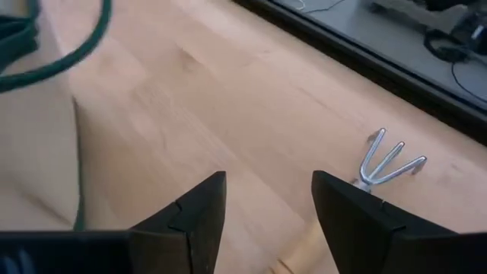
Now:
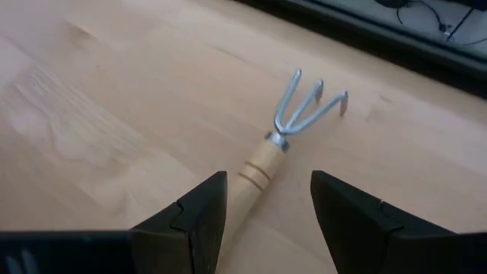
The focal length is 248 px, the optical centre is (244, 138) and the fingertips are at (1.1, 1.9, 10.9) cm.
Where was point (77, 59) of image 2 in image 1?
[184, 80]
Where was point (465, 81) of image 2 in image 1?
out of view
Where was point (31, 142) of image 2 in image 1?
[148, 143]
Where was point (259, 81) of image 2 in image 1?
[340, 129]
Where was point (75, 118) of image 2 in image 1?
[183, 130]
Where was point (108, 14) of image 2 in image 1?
[210, 45]
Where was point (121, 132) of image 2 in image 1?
[220, 150]
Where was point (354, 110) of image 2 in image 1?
[428, 173]
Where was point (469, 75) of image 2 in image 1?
out of view
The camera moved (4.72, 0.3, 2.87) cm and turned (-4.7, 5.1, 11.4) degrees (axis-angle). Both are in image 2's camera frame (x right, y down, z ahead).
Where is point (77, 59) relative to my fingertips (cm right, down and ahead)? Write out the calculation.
Same point in image 1: (184, 80)
Lens distortion: small
With the camera's turn undone = (184, 80) rotated by (4.7, -5.1, -11.4) degrees = (146, 72)
Disparity in x = 146 - 77 = 69 px
Pixels from centre = 146 - 244 = -98 px
Depth = (focal length · move right - pixels from centre · move ahead) / disparity = (248 · 4.72 - (-98) · 2.87) / 69 = (1170.56 - (-281.26)) / 69 = 1451.82 / 69 = 21.0 cm
Right of the camera ≈ -14.4 cm
Down from the camera ≈ -6.7 cm
Offset = (right, down, depth) - fingertips = (-14.4, -6.7, 21.0) - (1.1, 1.9, 10.9) = (-15.5, -8.6, 10.1) cm
Between the fingers? no
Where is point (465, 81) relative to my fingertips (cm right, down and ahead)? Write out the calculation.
Same point in image 1: out of view, so can't triangulate
Estimated depth ≈ 17.5 cm
Right of the camera ≈ 15.8 cm
Down from the camera ≈ -4.0 cm
Offset = (right, down, depth) - fingertips = (15.8, -4.0, 17.5) - (1.1, 1.9, 10.9) = (14.7, -5.9, 6.6) cm
Between the fingers? no
